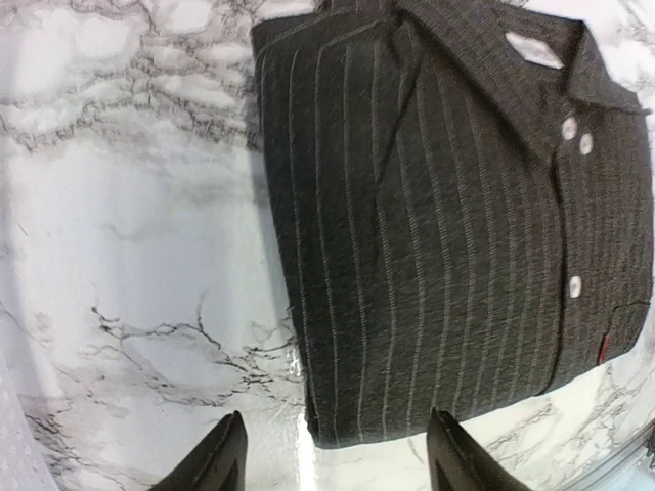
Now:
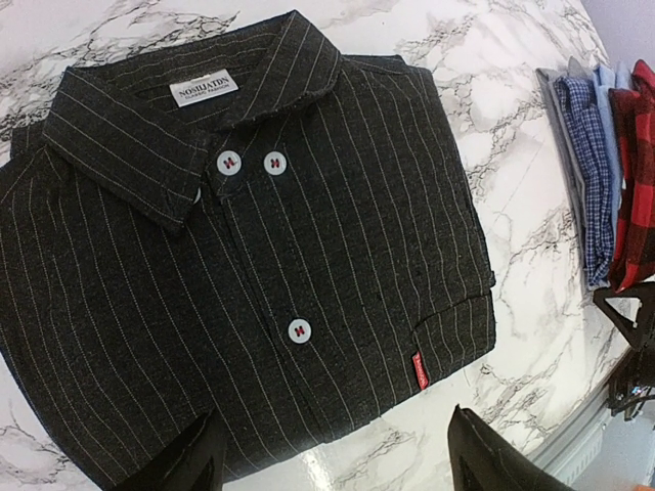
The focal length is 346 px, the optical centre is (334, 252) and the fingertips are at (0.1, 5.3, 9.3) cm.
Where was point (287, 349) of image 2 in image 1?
[567, 299]
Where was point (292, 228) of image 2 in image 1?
[587, 201]
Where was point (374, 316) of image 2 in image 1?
[603, 292]
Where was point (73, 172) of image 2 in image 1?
[434, 60]
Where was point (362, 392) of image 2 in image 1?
[582, 353]
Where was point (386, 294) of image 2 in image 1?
[611, 277]
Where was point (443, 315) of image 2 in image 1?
[623, 309]
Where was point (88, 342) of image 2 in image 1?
[428, 242]
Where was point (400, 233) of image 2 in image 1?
[626, 234]
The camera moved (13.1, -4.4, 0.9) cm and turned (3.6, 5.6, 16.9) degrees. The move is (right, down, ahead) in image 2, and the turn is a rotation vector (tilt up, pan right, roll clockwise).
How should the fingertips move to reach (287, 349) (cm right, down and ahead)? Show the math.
Same point in image 1: (567, 299)
Lens distortion: too large to triangulate
Estimated depth: about 15.1 cm
Right of the camera: about -2.1 cm
Down from the camera: about 4.4 cm
From the fingertips = (right, down, depth) - fingertips = (-2.1, 4.4, 15.1) - (0.1, 5.3, 9.3) = (-2.2, -0.9, 5.8) cm
Between the fingers? no
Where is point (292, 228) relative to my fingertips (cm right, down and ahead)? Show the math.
Same point in image 1: (587, 201)
Lens distortion: too large to triangulate
Estimated depth: about 16.0 cm
Right of the camera = (x - centre x) * depth / focal length = (292 - 334) * 16.0 / 346 = -1.9 cm
Down from the camera = (y - centre y) * depth / focal length = (228 - 252) * 16.0 / 346 = -1.1 cm
From the fingertips = (right, down, depth) - fingertips = (-1.9, -1.1, 16.0) - (0.1, 5.3, 9.3) = (-2.0, -6.4, 6.7) cm
Between the fingers? no
